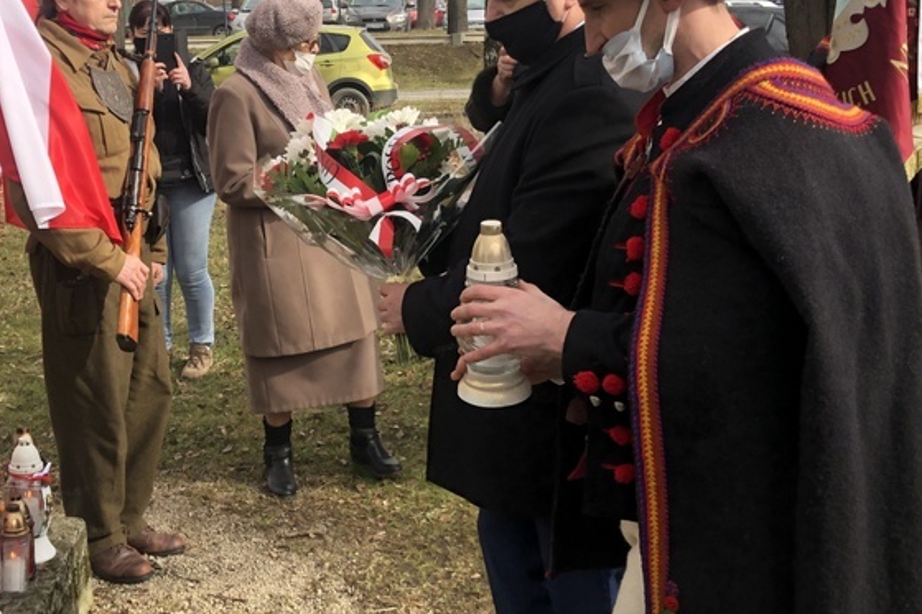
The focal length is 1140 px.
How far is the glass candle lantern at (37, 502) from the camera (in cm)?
337.9
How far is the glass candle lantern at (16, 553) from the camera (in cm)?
317.4
